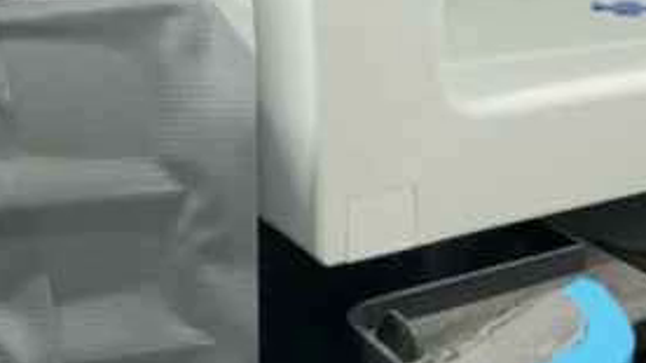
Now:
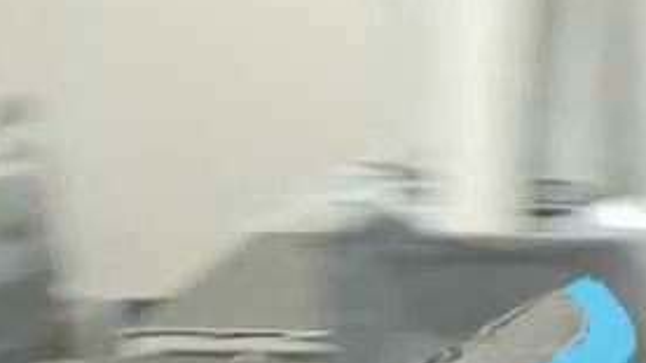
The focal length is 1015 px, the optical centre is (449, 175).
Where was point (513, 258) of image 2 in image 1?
[38, 30]
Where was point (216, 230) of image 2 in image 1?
out of view
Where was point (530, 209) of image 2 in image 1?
out of view
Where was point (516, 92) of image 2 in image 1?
out of view
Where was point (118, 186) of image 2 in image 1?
out of view
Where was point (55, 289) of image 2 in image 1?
out of view
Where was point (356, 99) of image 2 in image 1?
out of view
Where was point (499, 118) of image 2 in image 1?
out of view
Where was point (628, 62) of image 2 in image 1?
out of view
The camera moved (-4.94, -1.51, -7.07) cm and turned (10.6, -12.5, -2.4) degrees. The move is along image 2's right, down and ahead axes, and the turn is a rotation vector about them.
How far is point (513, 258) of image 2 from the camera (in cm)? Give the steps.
In image 1: (38, 30)
Lens distortion: small
Corrected for the turn = (38, 30) rotated by (-10.6, 12.5, 2.4) degrees = (284, 211)
Shift in x = 284 - 513 = -229 px
Pixels from centre = 284 - 449 = -165 px
Depth = (focal length · move right - pixels from centre · move ahead) / shift = (1015 · (-4.94) - (-165) · (-7.07)) / (-229) = (-5014.1 - 1166.55) / (-229) = -6180.65 / (-229) = 27.0 cm
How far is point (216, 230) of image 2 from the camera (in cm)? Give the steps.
In image 1: out of view, so can't triangulate
Estimated depth ≈ 101.8 cm
